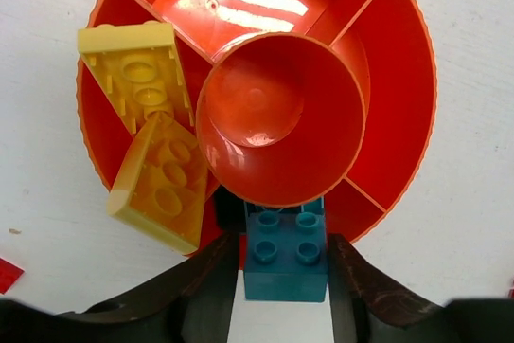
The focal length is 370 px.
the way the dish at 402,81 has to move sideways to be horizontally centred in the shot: left.
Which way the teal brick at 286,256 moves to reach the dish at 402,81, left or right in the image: right.
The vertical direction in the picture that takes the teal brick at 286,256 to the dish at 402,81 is up.
